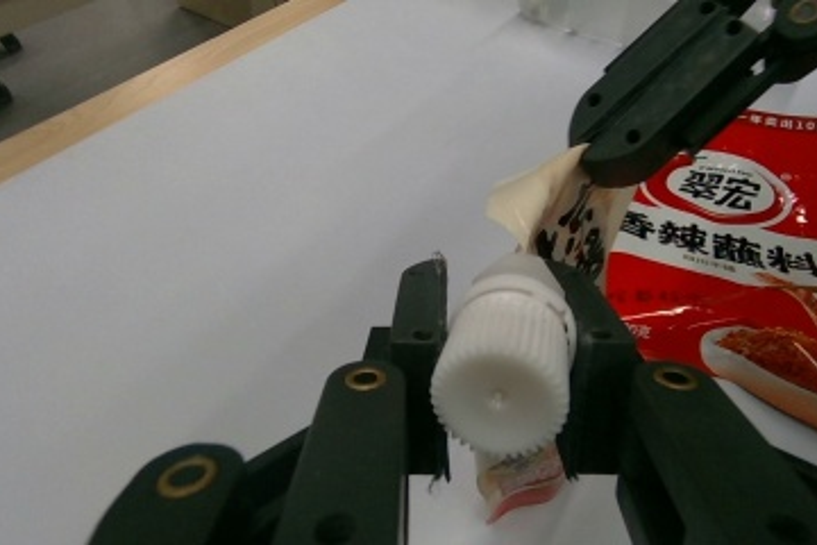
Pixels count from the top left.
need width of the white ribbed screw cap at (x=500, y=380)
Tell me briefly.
0.019 m

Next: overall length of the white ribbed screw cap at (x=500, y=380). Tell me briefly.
It's about 0.036 m long.

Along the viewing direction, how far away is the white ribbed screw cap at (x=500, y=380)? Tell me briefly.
The white ribbed screw cap at (x=500, y=380) sits about 0.074 m away.

